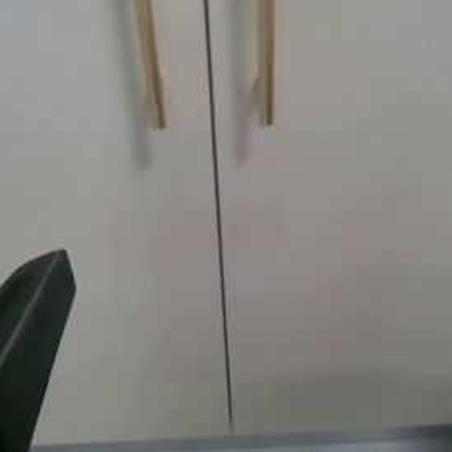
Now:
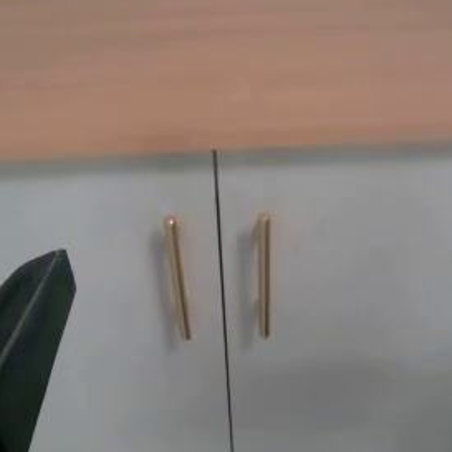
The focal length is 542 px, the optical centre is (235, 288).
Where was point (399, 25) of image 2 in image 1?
out of view
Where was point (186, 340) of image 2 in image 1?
[161, 129]
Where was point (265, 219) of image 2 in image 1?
out of view
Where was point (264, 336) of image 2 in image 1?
[265, 126]
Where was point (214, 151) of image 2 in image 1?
out of view
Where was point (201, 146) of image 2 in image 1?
out of view
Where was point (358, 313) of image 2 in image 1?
[391, 98]
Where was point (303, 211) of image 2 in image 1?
out of view
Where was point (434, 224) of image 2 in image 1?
out of view
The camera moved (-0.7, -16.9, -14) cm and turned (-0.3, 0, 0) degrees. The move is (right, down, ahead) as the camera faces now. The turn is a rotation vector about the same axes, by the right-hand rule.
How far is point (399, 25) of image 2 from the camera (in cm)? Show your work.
Same point in image 1: out of view, so can't triangulate
Estimated depth ~ 61.4 cm
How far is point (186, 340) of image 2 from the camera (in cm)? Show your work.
Same point in image 1: (161, 129)
Lens distortion: small
With the camera's turn undone = (161, 129) rotated by (0.3, 0, 0) degrees = (161, 126)
Disparity in y = 126 - 340 = -214 px
Pixels from centre = 126 - 288 = -162 px
Depth = (focal length * move down - pixels from centre * move ahead) / disparity = (542 * (-16.9) - (-162) * (-14)) / (-214) = (-9159.8 - 2268) / (-214) = -11427.8 / (-214) = 53.4 cm
